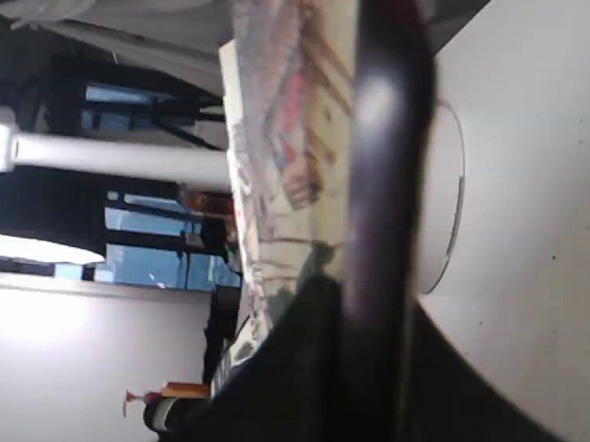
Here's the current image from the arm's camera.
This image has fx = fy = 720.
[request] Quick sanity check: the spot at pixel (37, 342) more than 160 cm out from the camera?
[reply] Yes.
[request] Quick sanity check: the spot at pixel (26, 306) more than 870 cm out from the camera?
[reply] No.
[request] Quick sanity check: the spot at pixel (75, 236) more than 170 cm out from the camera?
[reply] Yes.
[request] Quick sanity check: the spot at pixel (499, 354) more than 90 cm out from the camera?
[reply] No.
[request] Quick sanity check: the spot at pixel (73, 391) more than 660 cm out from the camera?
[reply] No.
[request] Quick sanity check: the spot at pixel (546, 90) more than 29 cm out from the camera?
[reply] Yes.
